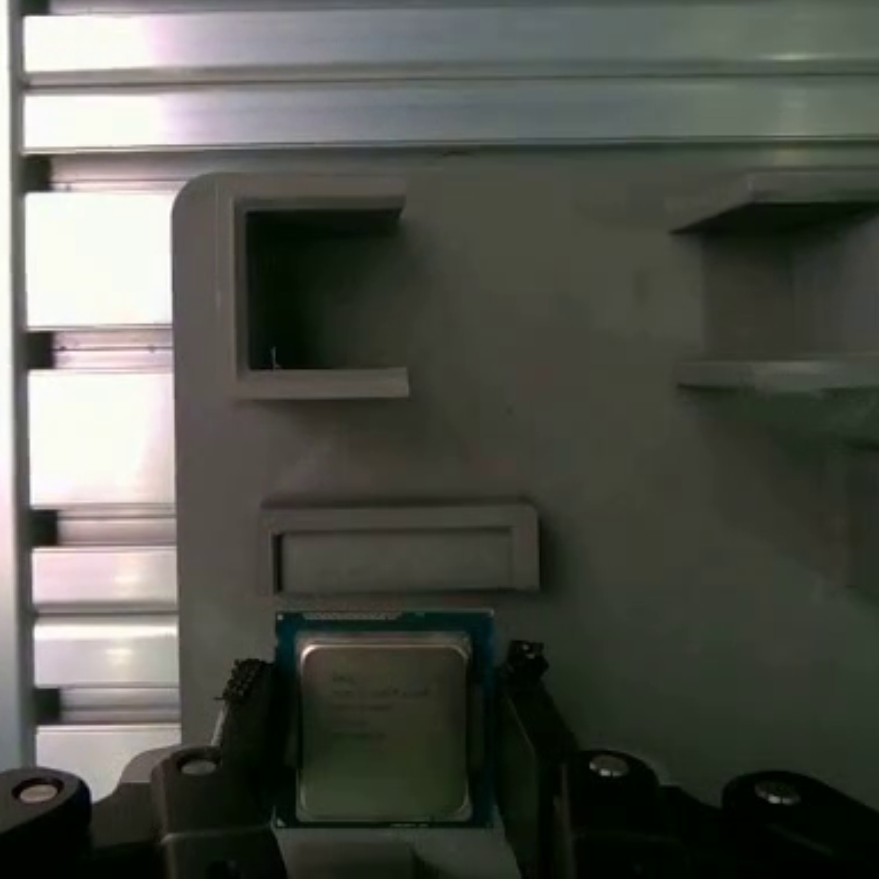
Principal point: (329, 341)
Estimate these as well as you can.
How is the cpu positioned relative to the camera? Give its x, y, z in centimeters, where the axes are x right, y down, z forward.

(0.9, 6.5, 15.2)

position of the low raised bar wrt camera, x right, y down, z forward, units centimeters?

(1.5, 4.4, 18.8)

